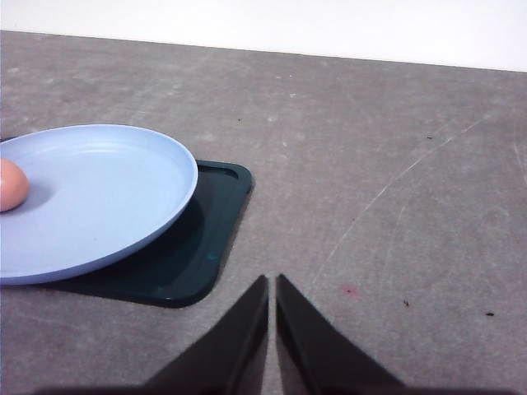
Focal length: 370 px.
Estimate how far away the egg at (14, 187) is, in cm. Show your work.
Actual size ≈ 3.3 cm
Edge pixels: (14, 164), (14, 206)
Apparent size = 206 - 164 = 42 px
Depth = focal length * actual size / apparent size = 370 * 3.3 / 42 = 29.1 cm
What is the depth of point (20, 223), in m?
0.28
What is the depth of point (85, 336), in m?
0.22
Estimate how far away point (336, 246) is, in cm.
28.7
